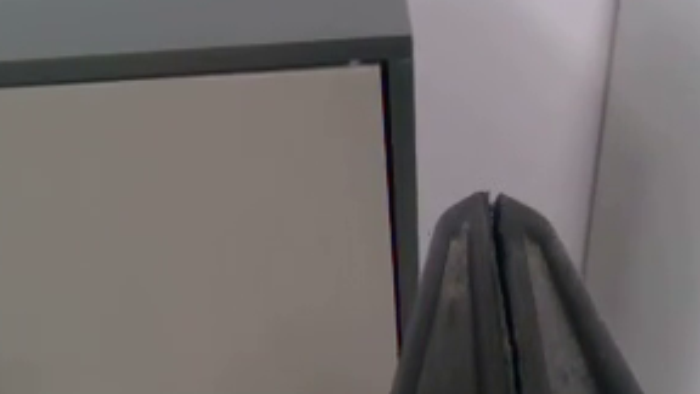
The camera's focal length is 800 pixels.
From where this photo was taken, how far away is pixel (132, 254)? -> 35.4 cm.
How much distance separates the camera from pixel (329, 295)? -> 36.7 cm.
Is it pixel (93, 331) or pixel (42, 83) that's farther from the camera? -> Pixel (93, 331).
Check which of pixel (188, 358) and pixel (161, 161) is farther from the camera. -> Pixel (188, 358).
If I'm looking through this camera, how far away is pixel (394, 317)? -> 37.7 cm.
I'd like to know the distance between pixel (42, 83) and pixel (93, 331). -> 12.4 cm.
Please estimate how far pixel (161, 161) lies from pixel (132, 254). -> 5.0 cm.
